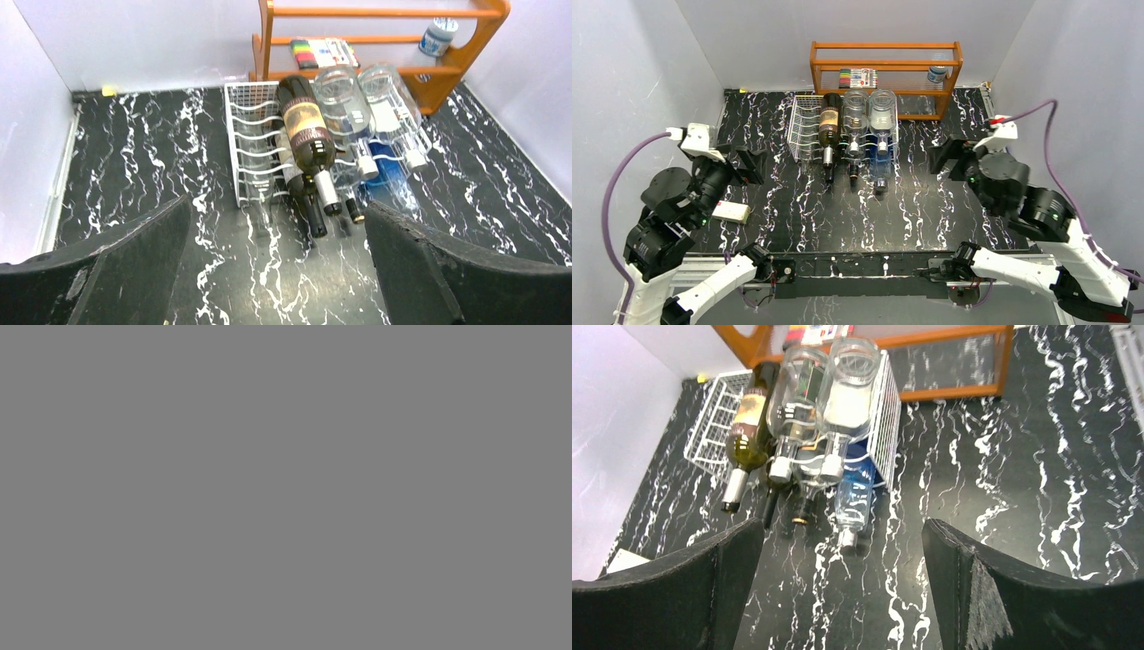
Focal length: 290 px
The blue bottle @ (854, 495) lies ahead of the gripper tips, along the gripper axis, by 23.1 centimetres.
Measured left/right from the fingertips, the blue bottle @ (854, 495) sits 0.4 centimetres to the right.
